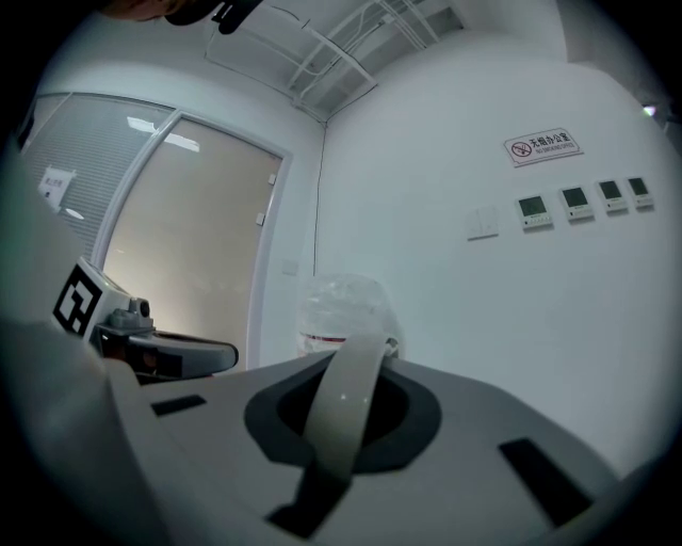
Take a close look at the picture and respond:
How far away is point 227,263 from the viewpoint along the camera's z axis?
800mm

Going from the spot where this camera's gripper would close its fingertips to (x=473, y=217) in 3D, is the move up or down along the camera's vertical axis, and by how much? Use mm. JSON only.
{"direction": "up", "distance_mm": 209}

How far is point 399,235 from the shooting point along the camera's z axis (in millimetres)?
552

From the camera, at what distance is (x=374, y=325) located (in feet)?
1.30

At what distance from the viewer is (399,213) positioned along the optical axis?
0.57 metres

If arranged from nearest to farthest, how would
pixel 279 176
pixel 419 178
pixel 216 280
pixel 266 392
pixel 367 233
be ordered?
pixel 266 392
pixel 419 178
pixel 367 233
pixel 216 280
pixel 279 176

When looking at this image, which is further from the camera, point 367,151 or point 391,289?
point 367,151

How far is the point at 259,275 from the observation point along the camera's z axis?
89.5 centimetres

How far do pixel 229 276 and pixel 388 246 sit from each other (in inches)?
33.71

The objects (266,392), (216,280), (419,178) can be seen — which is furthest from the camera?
(216,280)

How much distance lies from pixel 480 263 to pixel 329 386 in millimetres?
464

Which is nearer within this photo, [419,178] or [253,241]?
[419,178]

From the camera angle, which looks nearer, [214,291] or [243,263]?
[214,291]

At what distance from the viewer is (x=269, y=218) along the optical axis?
97.1cm

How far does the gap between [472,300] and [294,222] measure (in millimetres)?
1087

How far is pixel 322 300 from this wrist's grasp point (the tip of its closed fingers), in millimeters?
277

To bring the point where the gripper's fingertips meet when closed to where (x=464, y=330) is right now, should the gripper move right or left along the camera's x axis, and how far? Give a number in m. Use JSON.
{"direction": "right", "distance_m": 0.316}

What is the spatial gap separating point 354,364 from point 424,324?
0.44 m

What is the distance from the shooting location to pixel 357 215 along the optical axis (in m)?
0.74

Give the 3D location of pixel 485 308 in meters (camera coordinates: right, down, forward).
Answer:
(0.349, 0.091, 0.320)

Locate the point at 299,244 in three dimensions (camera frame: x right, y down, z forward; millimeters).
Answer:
(-313, -191, 1085)

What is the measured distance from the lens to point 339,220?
2.737 ft

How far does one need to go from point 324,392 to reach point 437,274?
1.526 feet

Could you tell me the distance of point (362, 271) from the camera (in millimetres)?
649

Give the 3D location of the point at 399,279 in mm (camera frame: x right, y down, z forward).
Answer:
(181, 26, 523)

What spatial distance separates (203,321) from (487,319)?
116.7cm

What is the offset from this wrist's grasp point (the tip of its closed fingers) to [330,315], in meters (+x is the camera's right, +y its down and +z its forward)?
(-0.027, 0.050, 0.270)
